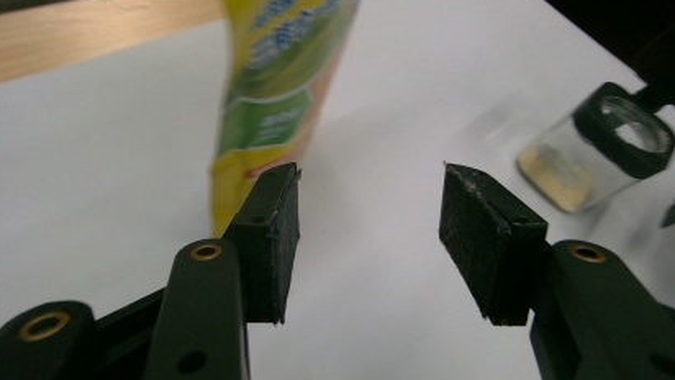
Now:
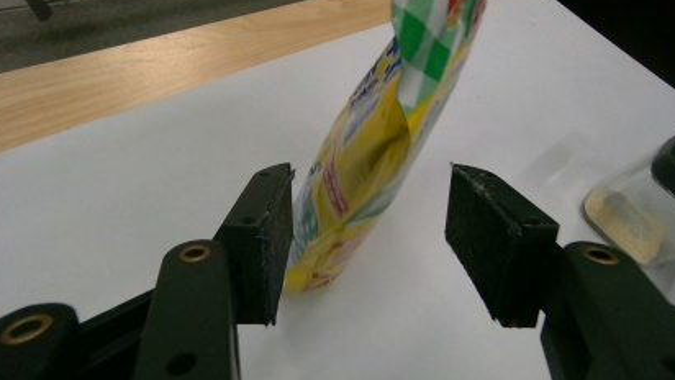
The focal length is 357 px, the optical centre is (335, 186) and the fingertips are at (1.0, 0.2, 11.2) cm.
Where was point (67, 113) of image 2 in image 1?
out of view
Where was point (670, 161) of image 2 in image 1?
[595, 121]
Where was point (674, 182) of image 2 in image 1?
[601, 139]
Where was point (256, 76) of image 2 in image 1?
[197, 37]
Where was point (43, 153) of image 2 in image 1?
out of view
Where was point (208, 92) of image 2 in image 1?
[146, 52]
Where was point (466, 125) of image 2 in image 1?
[411, 86]
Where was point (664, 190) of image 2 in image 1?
[591, 146]
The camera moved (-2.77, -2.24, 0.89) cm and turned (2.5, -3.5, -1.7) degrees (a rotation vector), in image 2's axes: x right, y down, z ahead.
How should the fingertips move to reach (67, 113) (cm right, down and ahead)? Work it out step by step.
Match in image 1: out of view, so can't triangulate
Depth ≈ 26.3 cm
Right of the camera ≈ -20.0 cm
Down from the camera ≈ -5.5 cm
From the fingertips = (right, down, depth) - fingertips = (-20.0, -5.5, 26.3) - (1.0, 0.2, 11.2) = (-21.0, -5.7, 15.1) cm
Between the fingers? no
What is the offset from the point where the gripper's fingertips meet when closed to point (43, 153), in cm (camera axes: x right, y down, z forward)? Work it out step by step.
Match in image 1: out of view, so can't triangulate
Depth ≈ 22.4 cm
Right of the camera ≈ -18.6 cm
Down from the camera ≈ -2.1 cm
From the fingertips = (right, down, depth) - fingertips = (-18.6, -2.1, 22.4) - (1.0, 0.2, 11.2) = (-19.6, -2.3, 11.2) cm
Between the fingers? no
